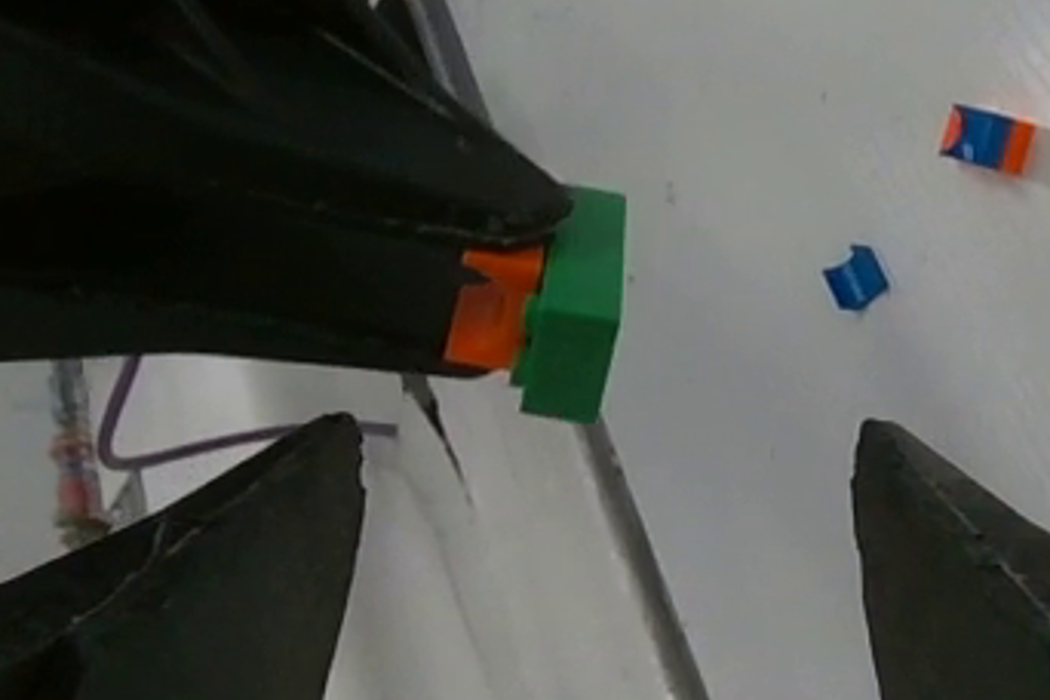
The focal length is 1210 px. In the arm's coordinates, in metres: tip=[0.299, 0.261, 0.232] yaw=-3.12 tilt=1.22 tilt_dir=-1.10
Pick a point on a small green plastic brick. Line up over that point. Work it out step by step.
Small green plastic brick: pixel (578, 302)
Spot straight below the gripper: (604, 444)
Offset right in the picture ≈ 0.006 m (measured in the arm's xy plane; from this camera angle, the point appears left of the landing spot)
Offset up in the picture ≈ 0.017 m
Picture right, in the arm's axes = (cos(yaw), sin(yaw)) = (cos(-3.12), sin(-3.12)) = (-1.000, -0.022)
Picture up, in the arm's axes = (-sin(yaw), cos(yaw)) = (0.022, -1.000)
Move = offset right × picture right + offset up × picture up = 0.006 × (-1.000, -0.022) + 0.017 × (0.022, -1.000) = (-0.006, -0.017) m
Target = tip + move = (0.299, 0.261) + (-0.006, -0.017) = (0.293, 0.244) m
Length of the move = √((-0.006)² + (-0.017)²) = 0.018 m
Lined up already (within 0.02 m)? 0.018 < 0.02, so yes
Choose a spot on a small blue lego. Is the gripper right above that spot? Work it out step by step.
Small blue lego: pixel (858, 277)
Spot straight below the gripper: (604, 444)
Offset right in the picture ≈ -0.139 m (measured in the arm's xy plane; from this camera angle, the point appears right of the landing spot)
Offset up in the picture ≈ 0.057 m
Picture right, in the arm's axes = (cos(yaw), sin(yaw)) = (cos(-3.12), sin(-3.12)) = (-1.000, -0.022)
Picture up, in the arm's axes = (-sin(yaw), cos(yaw)) = (0.022, -1.000)
Move = offset right × picture right + offset up × picture up = -0.139 × (-1.000, -0.022) + 0.057 × (0.022, -1.000) = (0.140, -0.054) m
Target = tip + move = (0.299, 0.261) + (0.140, -0.054) = (0.439, 0.207) m
Length of the move = √(0.140² + (-0.054)²) = 0.150 m
Lined up (within 0.02 m)? 0.150 ≥ 0.02, so no
